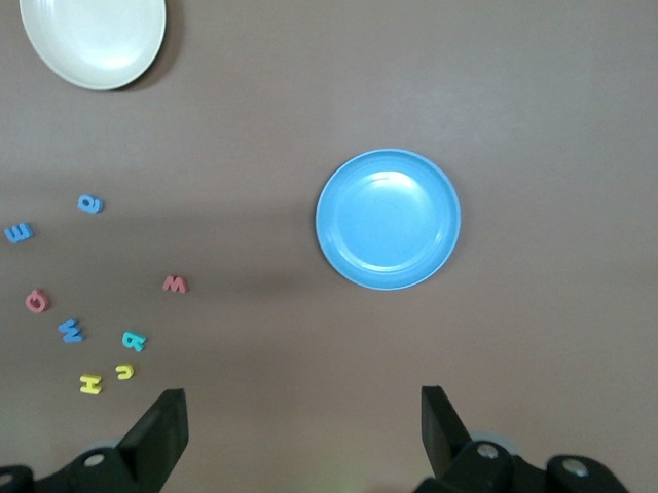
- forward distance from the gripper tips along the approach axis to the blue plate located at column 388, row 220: 0.412m
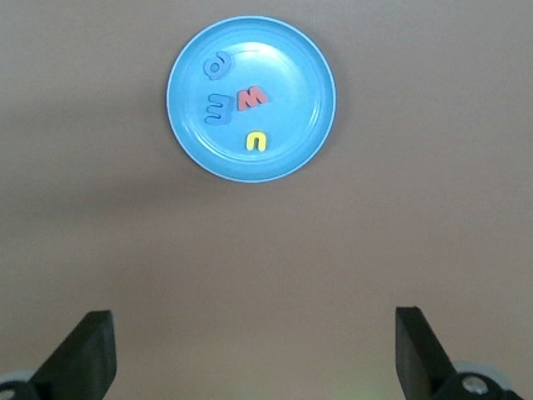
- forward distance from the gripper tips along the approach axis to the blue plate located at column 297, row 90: 0.426m
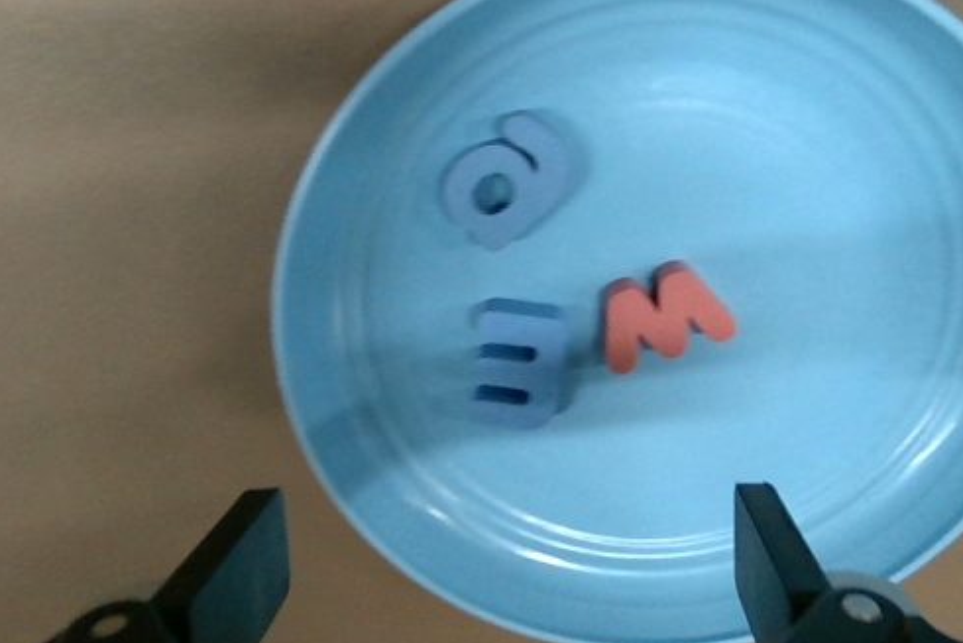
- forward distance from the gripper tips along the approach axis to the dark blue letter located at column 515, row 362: 0.044m
